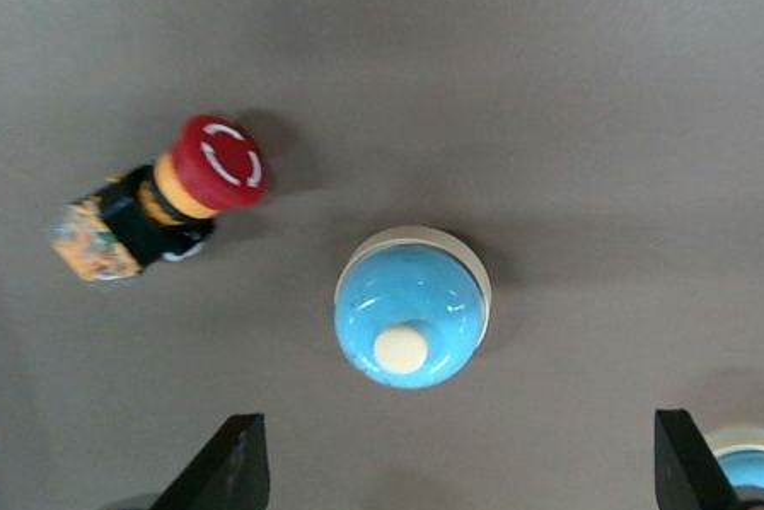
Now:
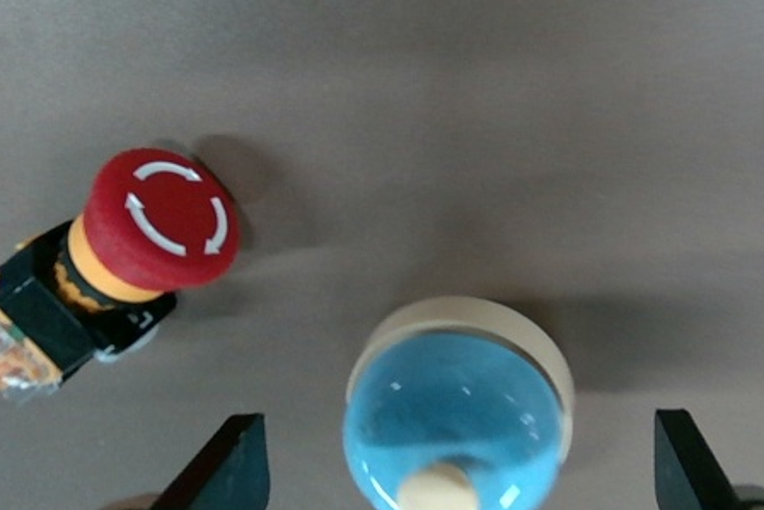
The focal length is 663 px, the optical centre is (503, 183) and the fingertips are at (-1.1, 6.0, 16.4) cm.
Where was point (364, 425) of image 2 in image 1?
[351, 303]
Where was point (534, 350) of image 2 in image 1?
[466, 260]
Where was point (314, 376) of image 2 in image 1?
[310, 284]
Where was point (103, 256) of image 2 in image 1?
[186, 182]
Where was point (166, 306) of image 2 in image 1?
[208, 229]
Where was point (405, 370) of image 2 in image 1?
[379, 269]
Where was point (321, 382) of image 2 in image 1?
[314, 289]
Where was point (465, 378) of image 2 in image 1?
[421, 274]
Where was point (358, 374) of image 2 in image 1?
[346, 275]
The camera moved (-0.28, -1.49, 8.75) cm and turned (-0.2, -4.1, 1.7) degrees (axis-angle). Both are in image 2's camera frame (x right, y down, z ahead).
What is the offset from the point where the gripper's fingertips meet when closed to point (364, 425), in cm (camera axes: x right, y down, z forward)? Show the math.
Match in image 1: (351, 303)
Lens distortion: small
Without the rotation = (351, 303) rotated by (0.2, 4.1, -1.7) degrees = (404, 303)
Disparity in y = 303 - 425 = -122 px
Pixels from centre = 303 - 183 = 120 px
Depth = (focal length × move down - pixels from centre × move ahead) / disparity = (663 × (-1.49) - 120 × 8.75) / (-122) = (-987.87 - 1050) / (-122) = -2037.87 / (-122) = 16.7 cm
Right of the camera = (x - centre x) × depth / focal length = (364 - 503) × 16.7 / 663 = -3.5 cm
Down from the camera = (y - centre y) × depth / focal length = (425 - 183) × 16.7 / 663 = 6.1 cm
Offset = (right, down, depth) - fingertips = (-3.5, 6.1, 16.7) - (-1.1, 6.0, 16.4) = (-2.4, 0.1, 0.3) cm
Is that point where the fingertips would close? maybe
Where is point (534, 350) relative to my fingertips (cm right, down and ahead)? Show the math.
Match in image 1: (466, 260)
Lens distortion: small
Without the rotation = (466, 260) rotated by (0.2, 4.1, -1.7) degrees = (516, 258)
Disparity in y = 258 - 350 = -92 px
Pixels from centre = 258 - 183 = 75 px
Depth = (focal length × move down - pixels from centre × move ahead) / disparity = (663 × (-1.49) - 75 × 8.75) / (-92) = (-987.87 - 656.25) / (-92) = -1644.12 / (-92) = 17.9 cm
Right of the camera = (x - centre x) × depth / focal length = (534 - 503) × 17.9 / 663 = 0.8 cm
Down from the camera = (y - centre y) × depth / focal length = (350 - 183) × 17.9 / 663 = 4.5 cm
Offset = (right, down, depth) - fingertips = (0.8, 4.5, 17.9) - (-1.1, 6.0, 16.4) = (1.9, -1.5, 1.5) cm
Is that point where the fingertips would close? no
